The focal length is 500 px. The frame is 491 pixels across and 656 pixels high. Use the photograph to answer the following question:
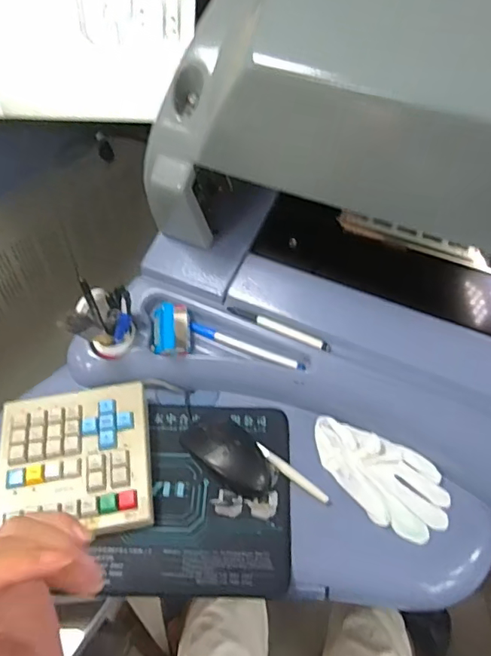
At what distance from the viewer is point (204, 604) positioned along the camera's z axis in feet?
2.254

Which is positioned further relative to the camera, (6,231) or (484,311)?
(6,231)

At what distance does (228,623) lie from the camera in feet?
2.138

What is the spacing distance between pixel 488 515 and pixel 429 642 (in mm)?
672

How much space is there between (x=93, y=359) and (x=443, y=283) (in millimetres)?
439

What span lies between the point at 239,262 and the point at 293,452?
23.9cm

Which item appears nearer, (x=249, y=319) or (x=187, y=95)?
(x=187, y=95)

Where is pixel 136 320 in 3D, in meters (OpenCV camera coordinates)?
(-0.135, -0.010, 0.624)

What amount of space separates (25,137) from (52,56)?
0.183m

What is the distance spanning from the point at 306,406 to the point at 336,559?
0.534ft

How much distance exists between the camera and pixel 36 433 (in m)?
0.542

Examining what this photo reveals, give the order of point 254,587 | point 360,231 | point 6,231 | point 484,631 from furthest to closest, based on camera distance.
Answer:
point 484,631, point 6,231, point 360,231, point 254,587

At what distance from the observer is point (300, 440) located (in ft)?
1.875

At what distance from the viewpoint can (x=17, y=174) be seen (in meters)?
0.820

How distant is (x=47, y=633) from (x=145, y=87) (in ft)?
2.052

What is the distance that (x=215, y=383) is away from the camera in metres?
0.609

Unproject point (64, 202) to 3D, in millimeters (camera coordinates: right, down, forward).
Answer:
(-377, -261, 1047)

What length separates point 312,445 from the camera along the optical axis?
567mm

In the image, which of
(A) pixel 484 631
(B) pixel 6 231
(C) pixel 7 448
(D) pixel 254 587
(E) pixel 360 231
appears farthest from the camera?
(A) pixel 484 631

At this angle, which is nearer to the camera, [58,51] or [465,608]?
[58,51]

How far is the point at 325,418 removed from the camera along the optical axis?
1.886ft

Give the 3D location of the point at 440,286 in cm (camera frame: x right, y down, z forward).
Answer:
(23.5, -5.1, 60.9)

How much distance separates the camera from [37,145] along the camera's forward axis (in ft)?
2.615
